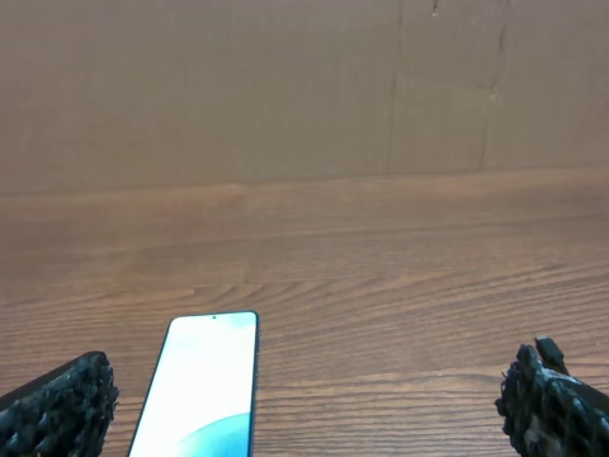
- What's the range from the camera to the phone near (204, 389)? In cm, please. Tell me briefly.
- The camera is separated from the phone near (204, 389) by 30 cm.
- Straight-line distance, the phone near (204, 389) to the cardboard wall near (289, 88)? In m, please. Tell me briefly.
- The 3D distance between the phone near (204, 389) and the cardboard wall near (289, 88) comes to 0.42 m.
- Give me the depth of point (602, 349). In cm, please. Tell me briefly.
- The camera is separated from point (602, 349) by 32 cm.
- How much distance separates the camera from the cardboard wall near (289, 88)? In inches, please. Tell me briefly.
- In this image, the depth of the cardboard wall near (289, 88) is roughly 22 in.
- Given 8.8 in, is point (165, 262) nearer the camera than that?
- no
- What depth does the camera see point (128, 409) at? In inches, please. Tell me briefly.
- Point (128, 409) has a depth from the camera of 11 in.
